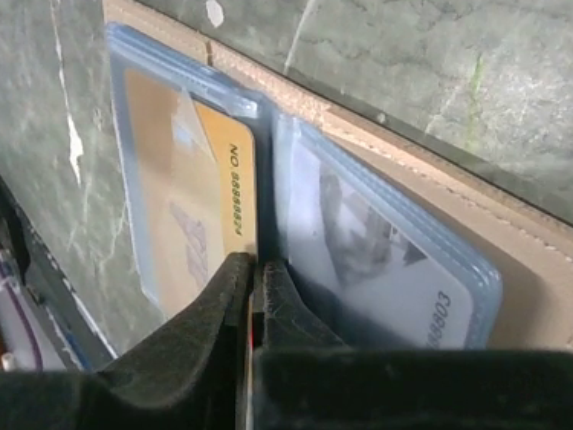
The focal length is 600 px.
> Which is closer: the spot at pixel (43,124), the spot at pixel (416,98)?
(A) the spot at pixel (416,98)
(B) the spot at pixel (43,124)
A
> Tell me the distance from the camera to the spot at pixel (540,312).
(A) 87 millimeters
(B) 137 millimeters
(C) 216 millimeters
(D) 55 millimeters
A
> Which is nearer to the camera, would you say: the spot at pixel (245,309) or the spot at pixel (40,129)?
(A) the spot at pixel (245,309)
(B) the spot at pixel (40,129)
A
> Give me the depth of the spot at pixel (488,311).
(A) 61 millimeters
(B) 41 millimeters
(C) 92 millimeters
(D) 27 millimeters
C
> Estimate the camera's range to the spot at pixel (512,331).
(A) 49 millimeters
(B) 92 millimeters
B
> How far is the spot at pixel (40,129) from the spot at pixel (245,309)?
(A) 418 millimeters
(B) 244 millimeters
B
